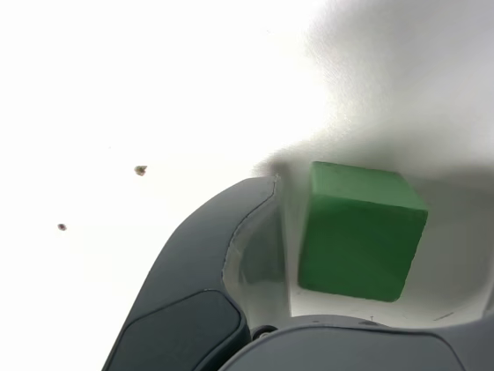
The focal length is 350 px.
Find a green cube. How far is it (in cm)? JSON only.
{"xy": [361, 232], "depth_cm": 12.2}
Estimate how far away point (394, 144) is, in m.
0.15
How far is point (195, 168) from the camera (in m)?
0.16
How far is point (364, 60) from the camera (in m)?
0.14
